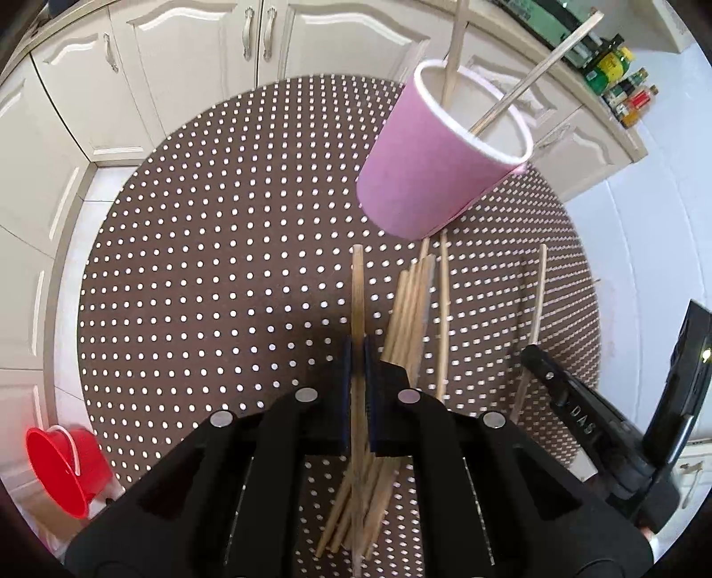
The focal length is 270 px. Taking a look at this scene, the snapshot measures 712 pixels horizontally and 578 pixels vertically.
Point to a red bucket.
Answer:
[62, 463]

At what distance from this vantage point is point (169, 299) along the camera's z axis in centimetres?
14.7

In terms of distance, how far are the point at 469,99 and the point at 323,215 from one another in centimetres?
13.1

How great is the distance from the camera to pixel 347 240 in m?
0.19

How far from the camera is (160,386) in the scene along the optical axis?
130 millimetres

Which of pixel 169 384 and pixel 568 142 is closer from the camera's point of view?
pixel 169 384

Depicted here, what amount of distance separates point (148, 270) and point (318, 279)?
0.12 meters

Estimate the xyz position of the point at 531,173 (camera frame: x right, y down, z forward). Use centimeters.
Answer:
(22.8, -13.3, 29.0)

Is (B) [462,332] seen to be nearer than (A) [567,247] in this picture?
Yes

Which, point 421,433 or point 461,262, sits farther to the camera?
point 461,262

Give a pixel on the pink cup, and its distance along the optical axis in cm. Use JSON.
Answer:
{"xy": [436, 174], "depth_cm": 13.3}

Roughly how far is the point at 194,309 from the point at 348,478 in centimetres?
14.8

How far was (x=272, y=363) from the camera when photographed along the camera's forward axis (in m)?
0.16

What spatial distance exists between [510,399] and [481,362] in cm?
5.3

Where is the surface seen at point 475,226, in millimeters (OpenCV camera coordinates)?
(105, -44, 229)

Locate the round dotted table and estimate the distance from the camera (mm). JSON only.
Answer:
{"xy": [200, 267], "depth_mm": 158}

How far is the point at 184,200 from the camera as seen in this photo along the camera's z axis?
0.538 ft

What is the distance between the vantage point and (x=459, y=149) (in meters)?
0.11

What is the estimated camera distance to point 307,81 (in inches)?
8.89

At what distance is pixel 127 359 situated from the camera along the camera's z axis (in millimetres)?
126
